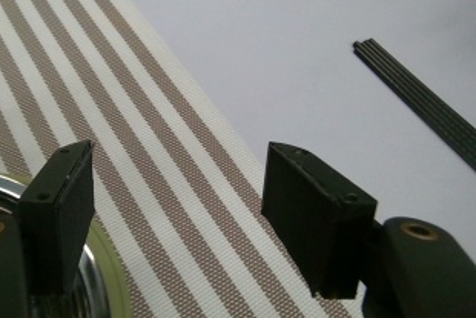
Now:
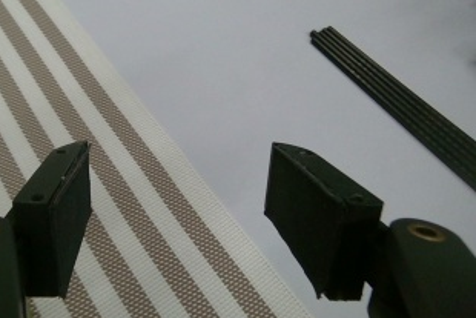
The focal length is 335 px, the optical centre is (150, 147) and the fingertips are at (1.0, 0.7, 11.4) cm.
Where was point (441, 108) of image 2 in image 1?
[465, 114]
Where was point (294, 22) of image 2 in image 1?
[339, 33]
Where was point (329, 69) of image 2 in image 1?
[369, 77]
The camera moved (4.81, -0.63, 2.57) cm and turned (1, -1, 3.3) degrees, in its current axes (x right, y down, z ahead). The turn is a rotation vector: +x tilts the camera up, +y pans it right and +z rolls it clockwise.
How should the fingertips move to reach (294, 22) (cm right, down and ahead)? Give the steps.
In image 1: (339, 33)
Lens distortion: small
With the camera's turn undone = (339, 33) rotated by (-1, 1, -3.3) degrees = (339, 28)
Parallax in x = 339 - 294 = 45 px
Pixels from centre = 339 - 150 = 189 px
Depth = (focal length · move right - pixels from centre · move ahead) / parallax = (335 · 4.81 - 189 · 2.57) / 45 = (1611.35 - 485.73) / 45 = 1125.62 / 45 = 25.0 cm
Right of the camera = (x - centre x) · depth / focal length = (294 - 150) · 25.0 / 335 = 10.7 cm
Down from the camera = (y - centre y) · depth / focal length = (22 - 147) · 25.0 / 335 = -9.3 cm
From the fingertips = (right, down, depth) - fingertips = (10.7, -9.3, 25.0) - (1.0, 0.7, 11.4) = (9.7, -10.0, 13.6) cm
Between the fingers? no
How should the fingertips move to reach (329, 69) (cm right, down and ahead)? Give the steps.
In image 1: (369, 77)
Lens distortion: small
With the camera's turn undone = (369, 77) rotated by (-1, 1, -3.3) degrees = (372, 70)
Parallax in x = 372 - 329 = 43 px
Pixels from centre = 372 - 150 = 222 px
Depth = (focal length · move right - pixels from centre · move ahead) / parallax = (335 · 4.81 - 222 · 2.57) / 43 = (1611.35 - 570.54) / 43 = 1040.81 / 43 = 24.2 cm
Right of the camera = (x - centre x) · depth / focal length = (329 - 150) · 24.2 / 335 = 12.9 cm
Down from the camera = (y - centre y) · depth / focal length = (69 - 147) · 24.2 / 335 = -5.6 cm
From the fingertips = (right, down, depth) - fingertips = (12.9, -5.6, 24.2) - (1.0, 0.7, 11.4) = (11.9, -6.3, 12.8) cm
Between the fingers? no
